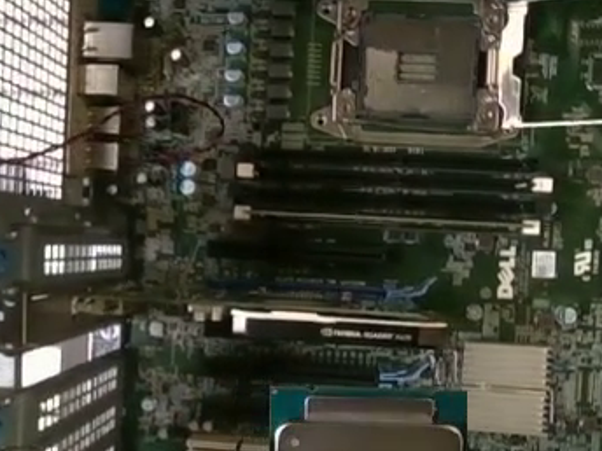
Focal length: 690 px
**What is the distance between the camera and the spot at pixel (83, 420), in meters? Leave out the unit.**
0.309

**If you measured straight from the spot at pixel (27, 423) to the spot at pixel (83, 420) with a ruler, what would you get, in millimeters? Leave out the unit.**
54

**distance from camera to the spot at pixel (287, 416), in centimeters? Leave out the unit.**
15.7

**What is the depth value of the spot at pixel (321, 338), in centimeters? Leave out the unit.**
28.3

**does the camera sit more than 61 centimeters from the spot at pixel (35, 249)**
no

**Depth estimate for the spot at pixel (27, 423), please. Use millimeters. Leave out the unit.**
257

